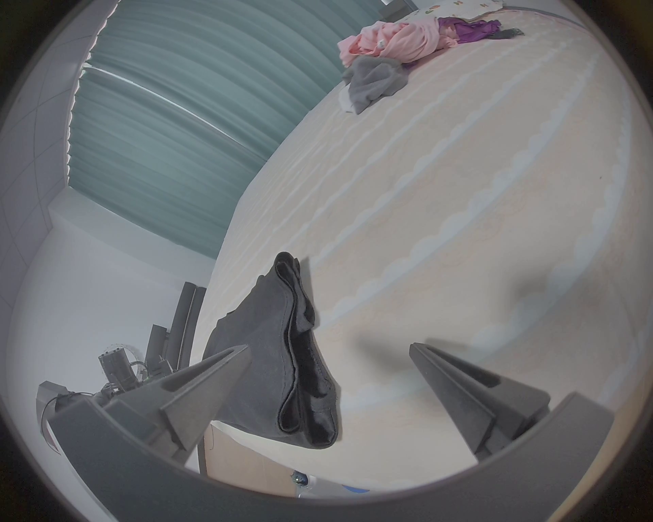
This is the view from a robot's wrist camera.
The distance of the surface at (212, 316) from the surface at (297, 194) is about 479 mm.
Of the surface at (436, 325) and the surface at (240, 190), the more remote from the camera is the surface at (240, 190).
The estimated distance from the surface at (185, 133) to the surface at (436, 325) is 1990 mm.
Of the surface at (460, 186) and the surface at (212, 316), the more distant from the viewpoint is the surface at (212, 316).
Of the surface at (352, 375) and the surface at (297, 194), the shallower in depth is the surface at (352, 375).
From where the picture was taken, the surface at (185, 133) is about 1063 mm away.
